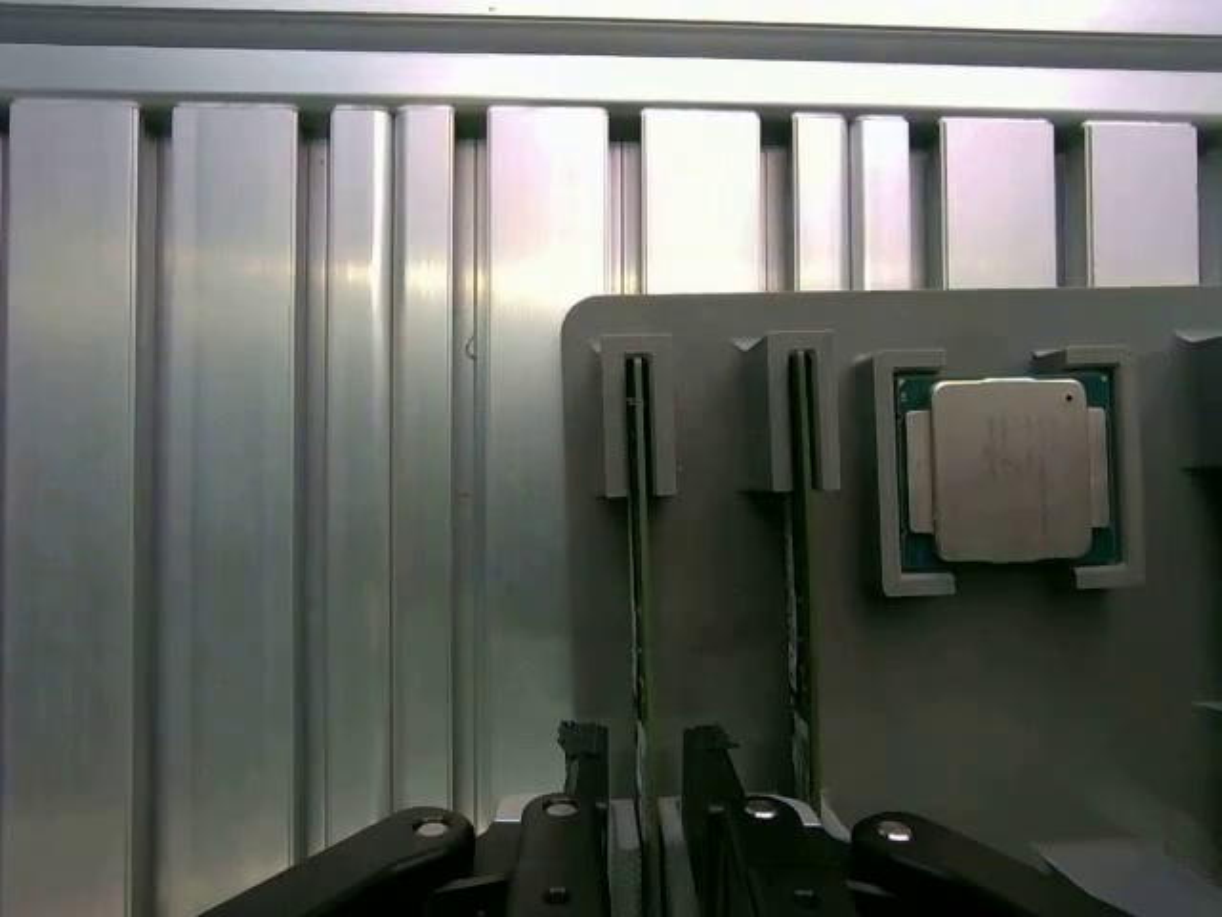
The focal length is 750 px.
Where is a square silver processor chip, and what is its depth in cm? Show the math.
Location: (1012, 438)
Endpoints: (1008, 378), (1014, 559)
Size in the image = sqrt((1014 - 1008)^2 + (559 - 378)^2) = 181 px
Actual size: about 4.2 cm
Distance from the camera = focal length * actual size / size in the image = 750 * 4.2 / 181 = 17.4 cm
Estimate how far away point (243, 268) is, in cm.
18.8
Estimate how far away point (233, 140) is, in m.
0.19
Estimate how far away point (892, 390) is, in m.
0.18
